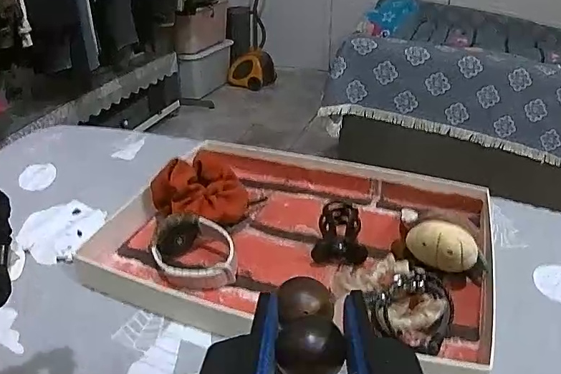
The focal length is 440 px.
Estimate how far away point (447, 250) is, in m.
0.324
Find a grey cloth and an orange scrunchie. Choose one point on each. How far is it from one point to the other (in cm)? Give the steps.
Grey cloth: at (80, 341), depth: about 29.1 cm
Orange scrunchie: at (207, 189), depth: about 41.1 cm
Offset across the image: about 14.0 cm
Depth offset = 41.1 - 29.1 = 12.0 cm
Distance = sqrt(offset across the image^2 + depth offset^2) = sqrt(14.0^2 + 12.0^2) = 18.4 cm
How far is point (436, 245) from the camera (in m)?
0.327
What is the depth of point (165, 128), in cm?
252.6
